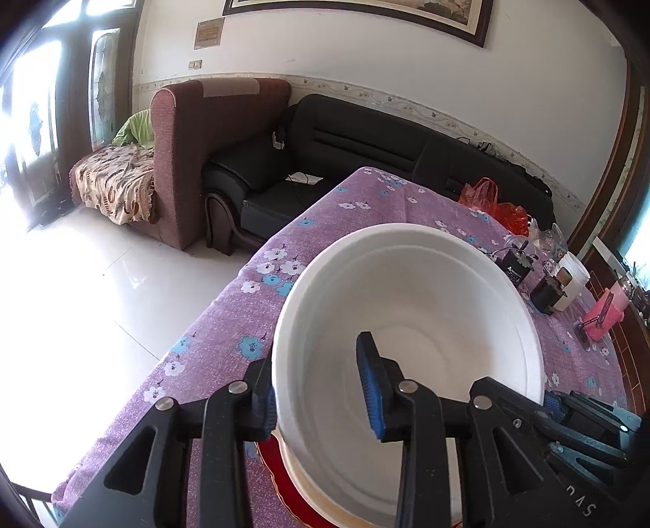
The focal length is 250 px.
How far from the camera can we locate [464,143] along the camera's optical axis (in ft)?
3.905

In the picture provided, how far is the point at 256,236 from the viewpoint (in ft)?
3.955

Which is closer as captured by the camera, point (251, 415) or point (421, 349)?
point (251, 415)

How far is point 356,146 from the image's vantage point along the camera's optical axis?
1.293 meters

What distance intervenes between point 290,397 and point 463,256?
0.124 meters

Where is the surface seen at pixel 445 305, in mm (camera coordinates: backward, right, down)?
(-147, 78, 20)

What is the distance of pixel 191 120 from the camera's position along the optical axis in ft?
2.698

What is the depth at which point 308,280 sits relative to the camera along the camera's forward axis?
107mm

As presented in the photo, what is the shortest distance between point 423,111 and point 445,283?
160.9 cm

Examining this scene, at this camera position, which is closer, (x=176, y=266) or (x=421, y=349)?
(x=421, y=349)

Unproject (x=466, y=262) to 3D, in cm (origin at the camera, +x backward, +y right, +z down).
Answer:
(-13.6, 8.8, -0.7)

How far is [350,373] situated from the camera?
0.420ft

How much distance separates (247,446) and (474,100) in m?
1.816

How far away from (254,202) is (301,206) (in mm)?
219

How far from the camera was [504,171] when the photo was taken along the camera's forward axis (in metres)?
1.099

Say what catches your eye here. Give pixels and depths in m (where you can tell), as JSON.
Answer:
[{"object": "pink flask", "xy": [609, 313]}, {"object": "white bowl", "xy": [426, 308], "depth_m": 0.150}, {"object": "black sofa", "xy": [385, 146], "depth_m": 1.257}, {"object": "white floor", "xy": [81, 304]}]

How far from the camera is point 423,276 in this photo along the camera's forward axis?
14.4 centimetres
